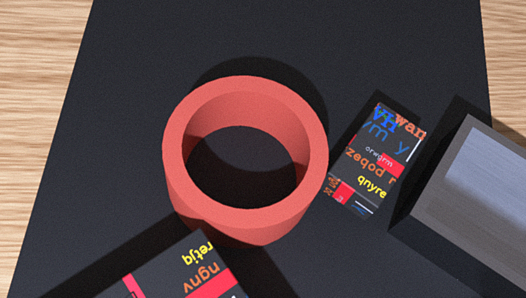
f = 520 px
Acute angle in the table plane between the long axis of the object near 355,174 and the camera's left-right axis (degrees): 54
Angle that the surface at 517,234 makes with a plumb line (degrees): 90
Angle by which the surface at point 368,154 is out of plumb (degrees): 90
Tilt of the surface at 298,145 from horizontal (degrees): 90
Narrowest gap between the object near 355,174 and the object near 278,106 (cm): 0.4
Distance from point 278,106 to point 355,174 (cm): 6.4
